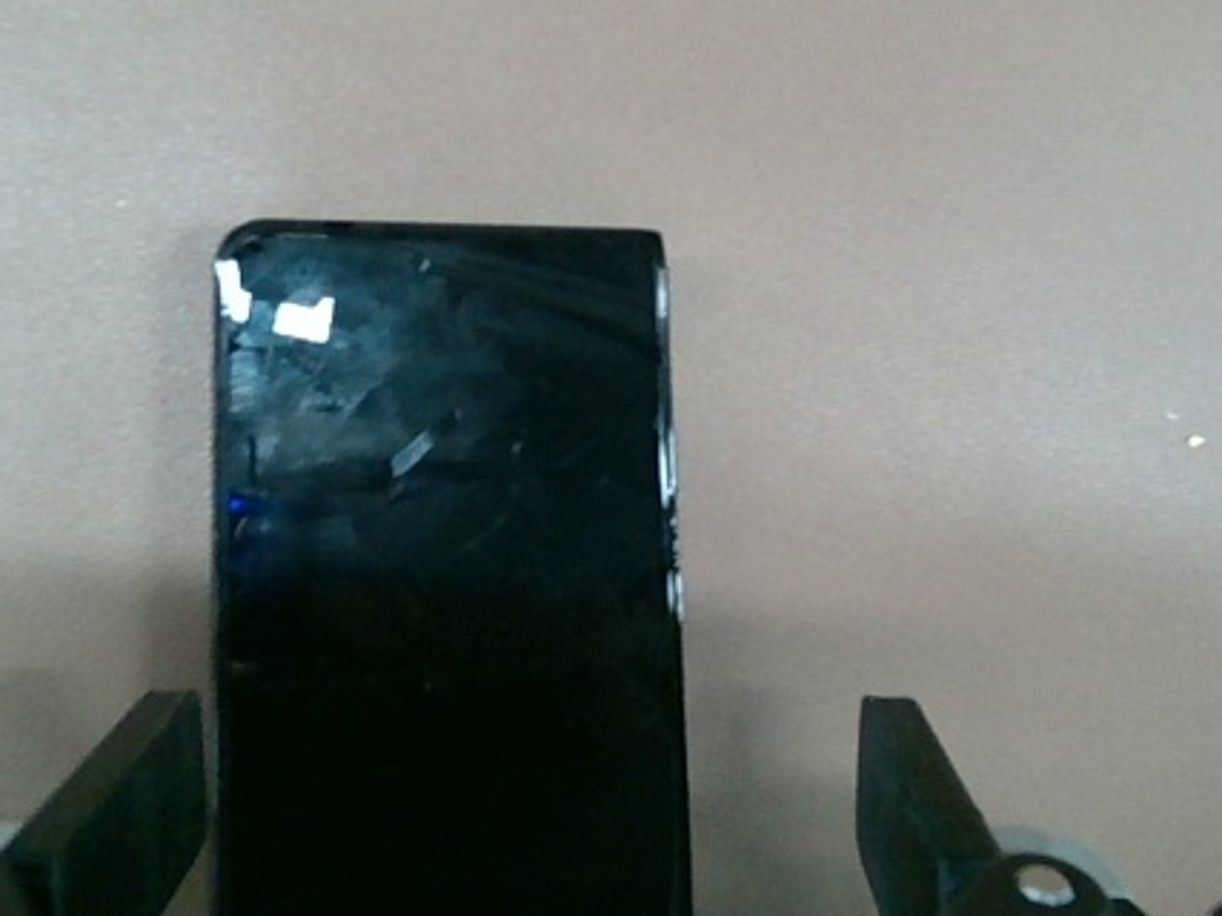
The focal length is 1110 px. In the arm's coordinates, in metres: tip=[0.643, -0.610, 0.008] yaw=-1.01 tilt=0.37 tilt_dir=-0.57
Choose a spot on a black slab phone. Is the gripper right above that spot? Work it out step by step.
Black slab phone: at (450, 548)
Spot straight below the gripper: (534, 721)
Gap right in the picture ≈ -0.014 m
Gap up in the picture ≈ 0.028 m
Picture right, in the arm's axes = (cos(yaw), sin(yaw)) = (cos(-1.01), sin(-1.01)) = (0.532, -0.847)
Picture up, in the arm's axes = (-sin(yaw), cos(yaw)) = (0.847, 0.532)
Move = gap right * picture right + gap up * picture up = -0.014 * (0.532, -0.847) + 0.028 * (0.847, 0.532) = (0.016, 0.027) m
Goal = tip + move = (0.643, -0.610) + (0.016, 0.027) = (0.659, -0.583) m
Length of the move = sqrt(0.016^2 + 0.027^2) = 0.031 m
Lined up (within 0.02 m)? 0.031 >= 0.02, so no
